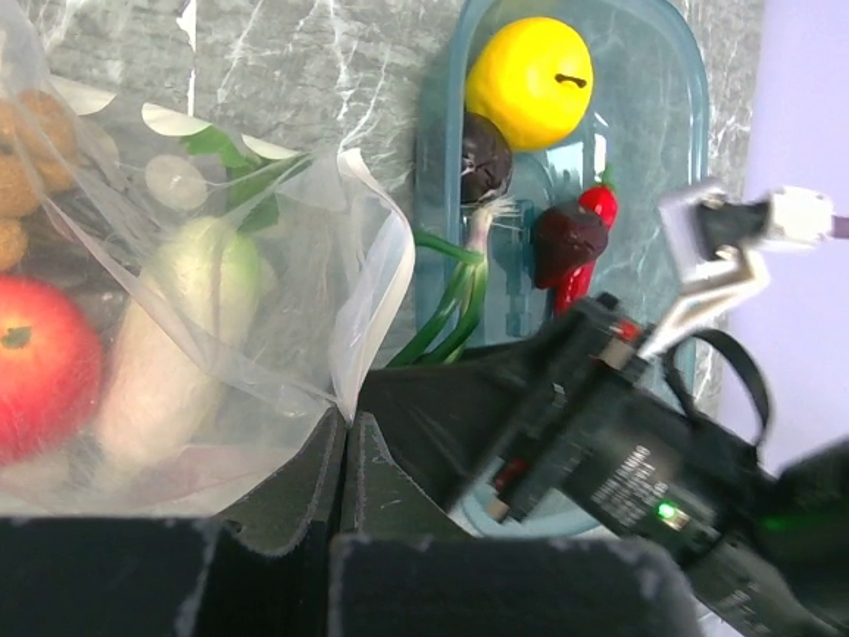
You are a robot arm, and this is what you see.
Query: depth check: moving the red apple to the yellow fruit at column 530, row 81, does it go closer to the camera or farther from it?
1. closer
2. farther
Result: 2
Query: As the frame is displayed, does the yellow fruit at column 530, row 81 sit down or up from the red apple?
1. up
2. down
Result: 1
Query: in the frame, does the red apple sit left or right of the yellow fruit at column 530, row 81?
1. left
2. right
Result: 1
